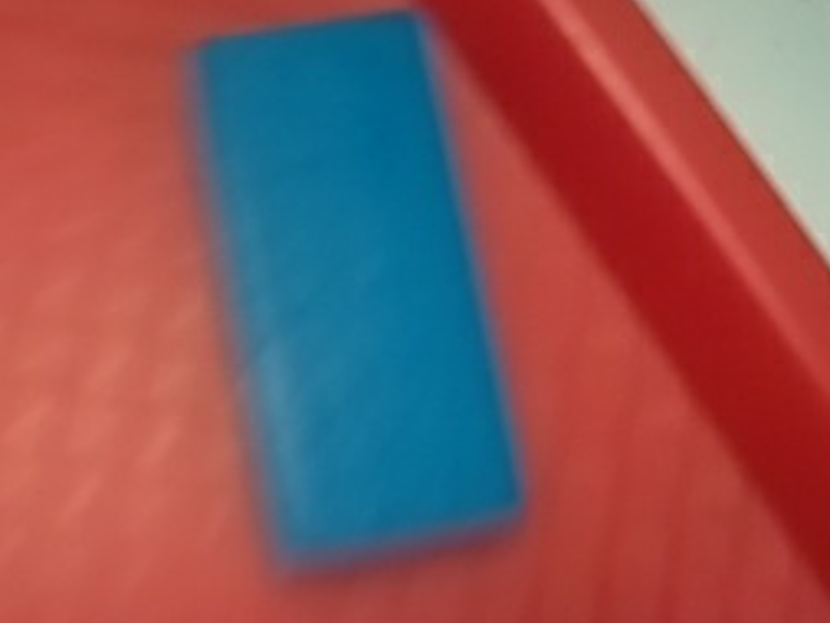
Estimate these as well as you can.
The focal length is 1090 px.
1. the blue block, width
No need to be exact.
3 centimeters.
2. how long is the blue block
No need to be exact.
6 centimeters.
